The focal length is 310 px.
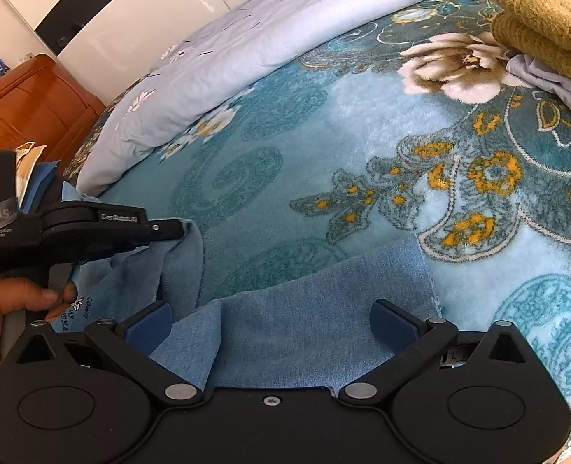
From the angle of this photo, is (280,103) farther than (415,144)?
Yes

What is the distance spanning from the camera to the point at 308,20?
1.305 ft

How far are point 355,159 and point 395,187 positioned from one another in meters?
0.048

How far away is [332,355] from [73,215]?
0.179 meters

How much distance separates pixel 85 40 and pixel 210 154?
5.992ft

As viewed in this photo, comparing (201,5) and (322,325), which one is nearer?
(322,325)

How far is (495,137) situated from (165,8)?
1.897m

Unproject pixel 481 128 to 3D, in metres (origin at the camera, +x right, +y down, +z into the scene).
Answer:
(0.144, -0.075, 0.182)

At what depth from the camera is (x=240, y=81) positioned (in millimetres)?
447

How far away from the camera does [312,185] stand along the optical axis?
239 mm

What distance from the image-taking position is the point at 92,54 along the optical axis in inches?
55.02

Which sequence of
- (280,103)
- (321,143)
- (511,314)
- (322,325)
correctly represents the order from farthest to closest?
(280,103) → (321,143) → (322,325) → (511,314)

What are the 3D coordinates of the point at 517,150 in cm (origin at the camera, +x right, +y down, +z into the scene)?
(15.6, -5.4, 15.7)

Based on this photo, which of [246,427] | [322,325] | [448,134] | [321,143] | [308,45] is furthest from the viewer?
[308,45]

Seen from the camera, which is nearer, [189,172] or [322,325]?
[322,325]

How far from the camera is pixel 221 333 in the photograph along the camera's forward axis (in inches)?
7.38

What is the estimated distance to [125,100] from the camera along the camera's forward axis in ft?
2.292

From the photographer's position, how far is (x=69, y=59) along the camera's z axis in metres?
1.363

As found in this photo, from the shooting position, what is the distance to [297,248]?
0.208 m

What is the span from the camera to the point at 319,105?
310 mm

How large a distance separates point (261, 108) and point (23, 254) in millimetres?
330

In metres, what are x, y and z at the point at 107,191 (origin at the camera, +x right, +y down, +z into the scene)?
(-0.357, -0.082, 0.541)

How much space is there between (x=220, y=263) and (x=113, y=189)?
1.357 ft
